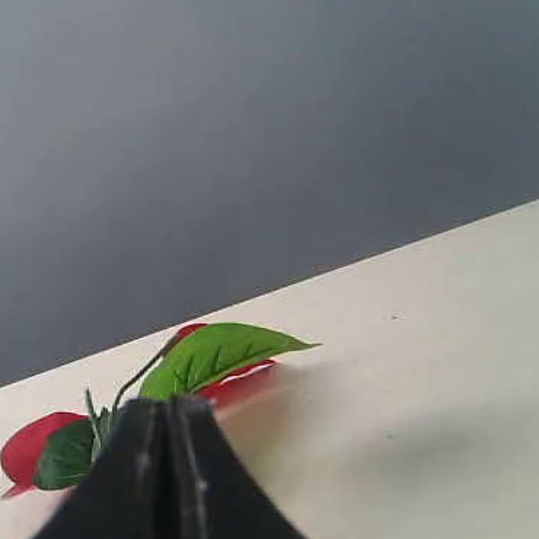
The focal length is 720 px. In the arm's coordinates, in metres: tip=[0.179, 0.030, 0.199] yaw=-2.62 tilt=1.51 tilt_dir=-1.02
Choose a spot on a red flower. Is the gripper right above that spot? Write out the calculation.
Red flower: pixel (216, 353)
Where the gripper would land: below the image
Offset right in the image ≈ -0.030 m
Offset up in the image ≈ 0.287 m
Image right, in the arm's axes = (cos(yaw), sin(yaw)) = (cos(-2.62), sin(-2.62)) = (-0.867, -0.498)
Image up, in the arm's axes = (-sin(yaw), cos(yaw)) = (0.498, -0.867)
Move = offset right × image right + offset up × image up = -0.030 × (-0.867, -0.498) + 0.287 × (0.498, -0.867) = (0.169, -0.234) m
New position = tip + move = (0.179, 0.030) + (0.169, -0.234) = (0.348, -0.204) m
Distance to move = √(0.169² + (-0.234)²) = 0.289 m
Lined up (within 0.02 m)? 0.289 ≥ 0.02, so no
